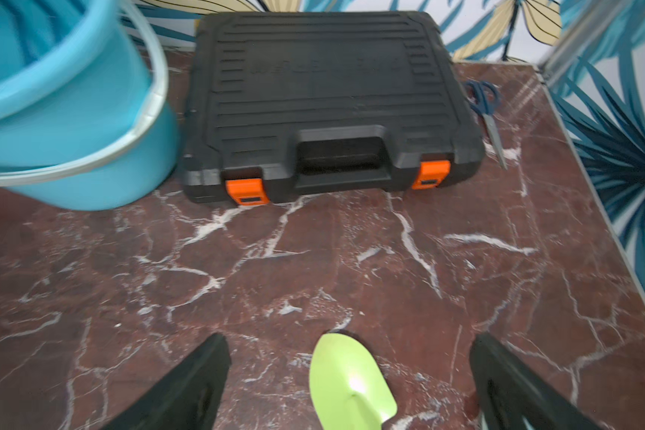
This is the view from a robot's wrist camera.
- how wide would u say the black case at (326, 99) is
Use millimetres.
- around 351 millimetres
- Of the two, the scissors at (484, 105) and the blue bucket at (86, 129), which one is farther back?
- the scissors
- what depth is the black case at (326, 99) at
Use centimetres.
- around 32.0 centimetres
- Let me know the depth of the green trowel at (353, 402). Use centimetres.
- around 25.9 centimetres
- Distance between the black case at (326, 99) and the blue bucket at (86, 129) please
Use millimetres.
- around 231 millimetres
